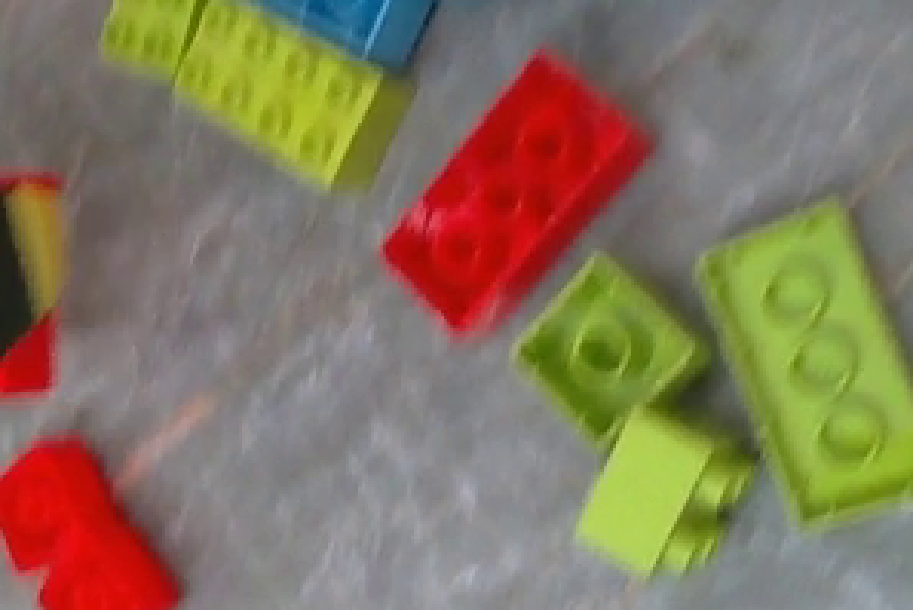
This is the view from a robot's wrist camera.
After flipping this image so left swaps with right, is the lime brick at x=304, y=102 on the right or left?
right
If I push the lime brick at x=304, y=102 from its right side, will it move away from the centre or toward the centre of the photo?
away from the centre
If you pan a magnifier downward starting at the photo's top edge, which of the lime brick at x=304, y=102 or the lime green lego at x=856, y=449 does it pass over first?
the lime brick
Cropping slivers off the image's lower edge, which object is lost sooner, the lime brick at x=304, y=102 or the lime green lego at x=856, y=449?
the lime green lego
